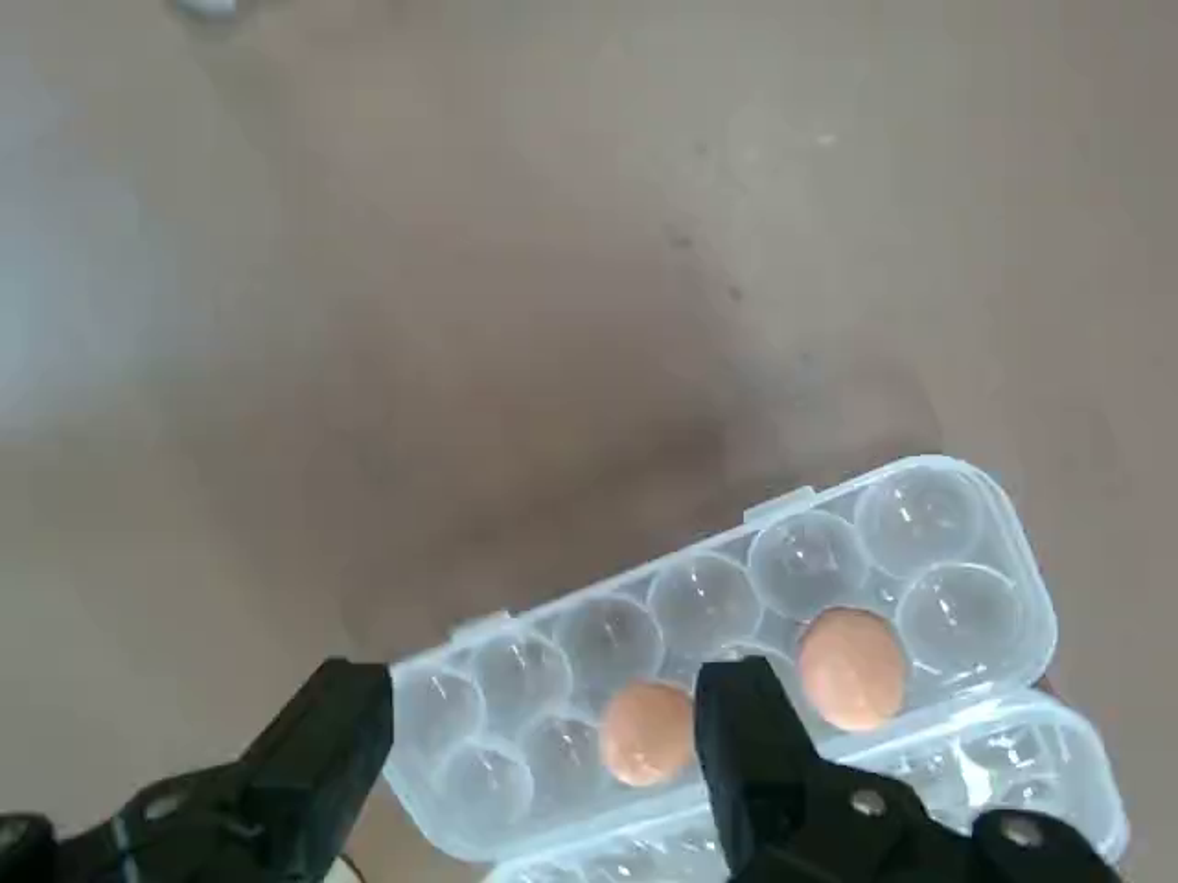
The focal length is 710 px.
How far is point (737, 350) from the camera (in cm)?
31.1
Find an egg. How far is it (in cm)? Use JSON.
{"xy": [853, 666], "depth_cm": 29.2}
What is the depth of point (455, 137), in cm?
30.7
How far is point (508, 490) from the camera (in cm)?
34.2
